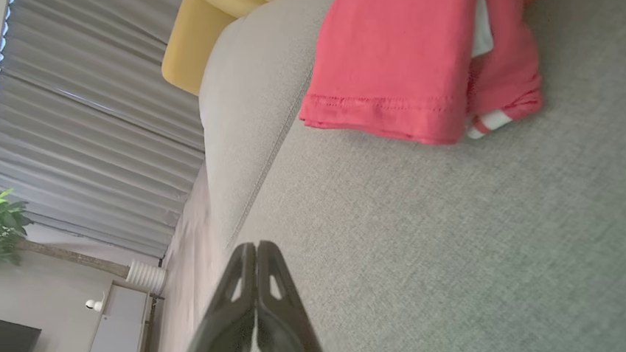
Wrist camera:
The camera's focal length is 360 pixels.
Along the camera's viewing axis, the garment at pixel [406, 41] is 189 mm out.
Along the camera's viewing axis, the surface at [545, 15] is 179 mm out.
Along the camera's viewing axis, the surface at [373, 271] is 198 mm out.
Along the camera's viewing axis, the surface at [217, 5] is 2222 mm out.
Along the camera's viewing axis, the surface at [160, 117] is 3540 mm out.
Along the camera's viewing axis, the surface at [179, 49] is 2603 mm out.
